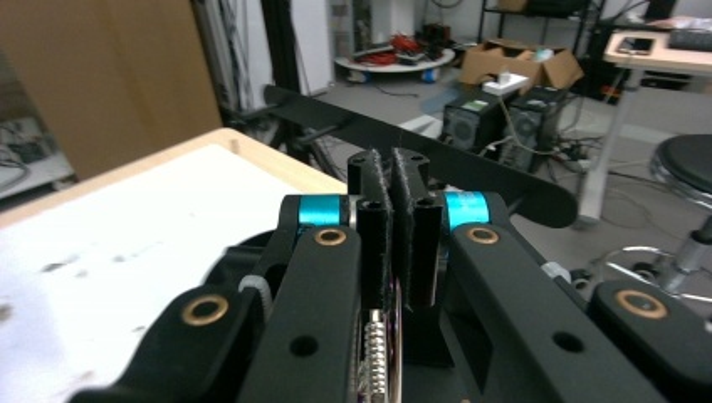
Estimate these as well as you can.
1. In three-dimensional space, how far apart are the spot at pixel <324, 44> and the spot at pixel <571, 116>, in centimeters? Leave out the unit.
159.4
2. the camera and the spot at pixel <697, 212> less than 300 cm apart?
yep
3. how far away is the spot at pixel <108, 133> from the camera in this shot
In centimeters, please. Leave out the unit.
166.1
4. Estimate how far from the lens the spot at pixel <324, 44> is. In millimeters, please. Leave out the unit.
2396
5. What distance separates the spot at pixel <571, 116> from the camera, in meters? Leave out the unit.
2.152
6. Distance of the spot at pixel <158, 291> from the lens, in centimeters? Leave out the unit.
38.0
